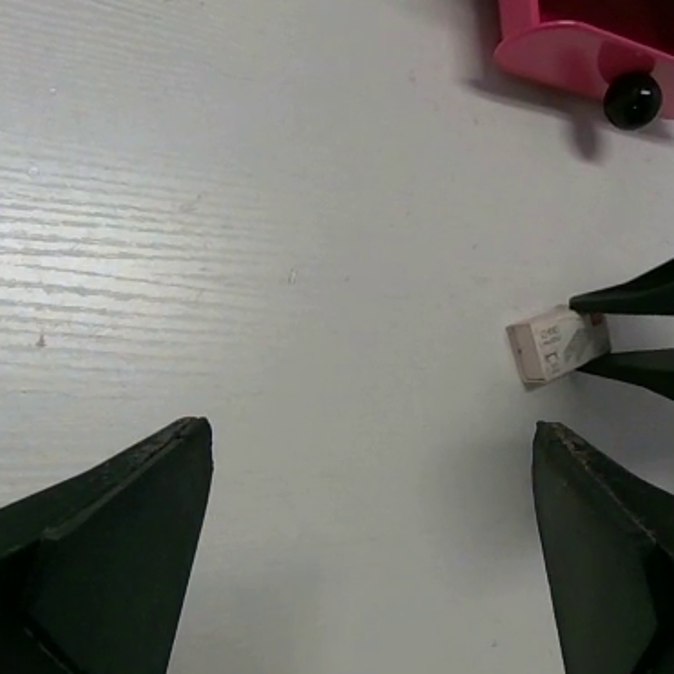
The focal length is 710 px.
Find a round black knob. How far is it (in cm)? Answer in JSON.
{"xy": [635, 95], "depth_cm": 37.1}
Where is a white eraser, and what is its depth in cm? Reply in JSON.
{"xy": [555, 341], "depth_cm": 35.2}
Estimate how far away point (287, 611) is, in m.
0.272
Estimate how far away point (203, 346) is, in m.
0.266
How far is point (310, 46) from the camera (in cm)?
30.8
